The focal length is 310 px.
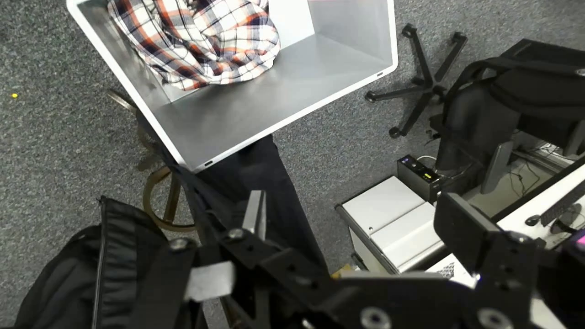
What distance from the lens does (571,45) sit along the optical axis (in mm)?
2330

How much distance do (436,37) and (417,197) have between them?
0.96m

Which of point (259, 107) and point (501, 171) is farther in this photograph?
point (501, 171)

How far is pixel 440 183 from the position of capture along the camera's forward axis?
6.552ft

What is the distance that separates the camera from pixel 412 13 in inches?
63.88

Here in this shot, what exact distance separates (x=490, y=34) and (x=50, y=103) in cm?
234.9

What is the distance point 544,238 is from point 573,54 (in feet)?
3.76

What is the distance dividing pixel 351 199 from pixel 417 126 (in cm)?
66.4

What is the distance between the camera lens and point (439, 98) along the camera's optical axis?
2016 mm

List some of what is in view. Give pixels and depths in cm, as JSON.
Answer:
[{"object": "office chair", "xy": [485, 105], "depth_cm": 138.3}, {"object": "plaid shirt", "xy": [224, 41], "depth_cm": 85.3}]

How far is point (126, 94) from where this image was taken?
1.26 meters

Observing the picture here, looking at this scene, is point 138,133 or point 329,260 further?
point 329,260

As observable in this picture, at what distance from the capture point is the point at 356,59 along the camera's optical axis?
34.63 inches

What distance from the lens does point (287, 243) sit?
53.9cm

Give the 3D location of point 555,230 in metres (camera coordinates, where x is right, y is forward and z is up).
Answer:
(1.768, 2.066, -0.436)

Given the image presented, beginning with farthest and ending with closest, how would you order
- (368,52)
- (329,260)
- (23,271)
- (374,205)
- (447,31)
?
(329,260), (374,205), (447,31), (23,271), (368,52)

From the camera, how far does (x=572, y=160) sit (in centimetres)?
258.7

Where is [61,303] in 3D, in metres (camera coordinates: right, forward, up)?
(-0.300, 0.415, -0.185)
